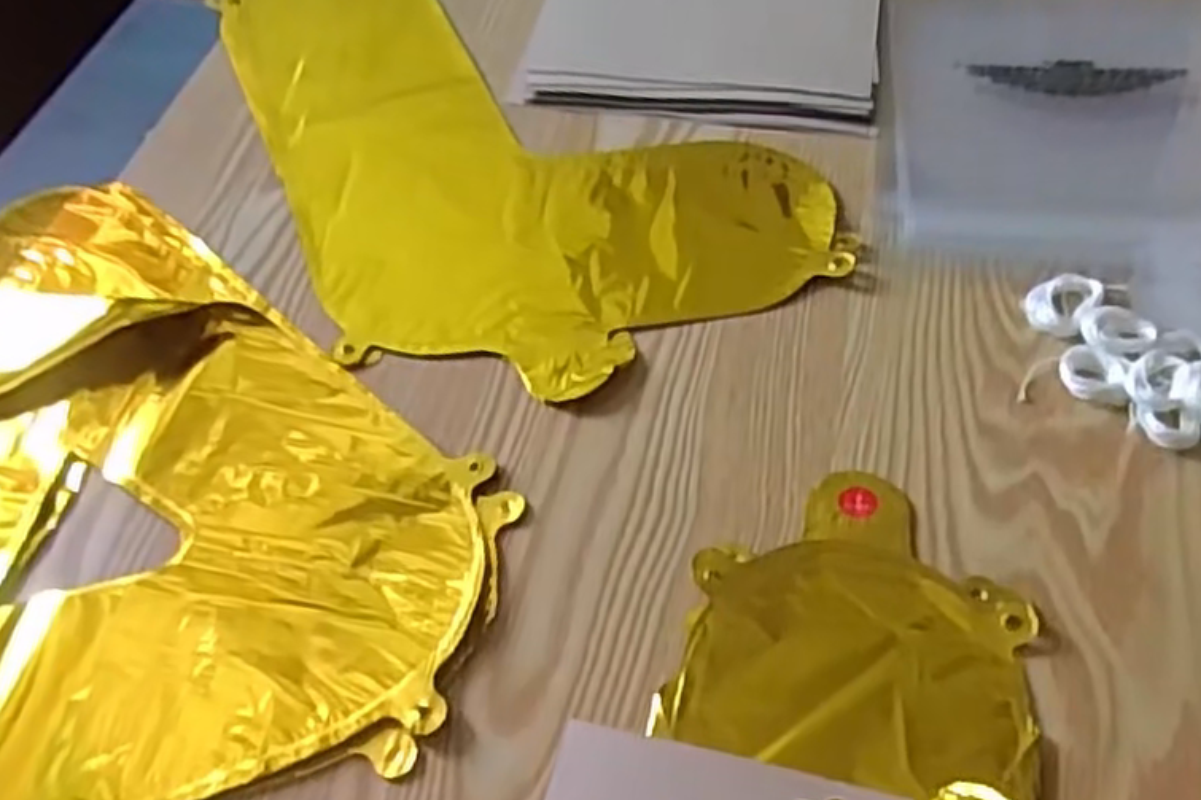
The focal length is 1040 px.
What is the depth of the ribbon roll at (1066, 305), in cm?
47.0
